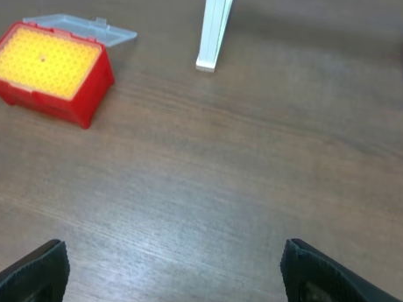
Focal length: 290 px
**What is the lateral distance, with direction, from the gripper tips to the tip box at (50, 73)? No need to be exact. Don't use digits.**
Left by one hundred forty-one millimetres.

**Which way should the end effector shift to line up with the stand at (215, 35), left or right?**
Right.

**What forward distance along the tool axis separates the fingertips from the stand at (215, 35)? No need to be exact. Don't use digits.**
Two hundred ninety-eight millimetres.

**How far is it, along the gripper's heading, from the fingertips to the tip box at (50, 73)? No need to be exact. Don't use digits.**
Two hundred forty-five millimetres.

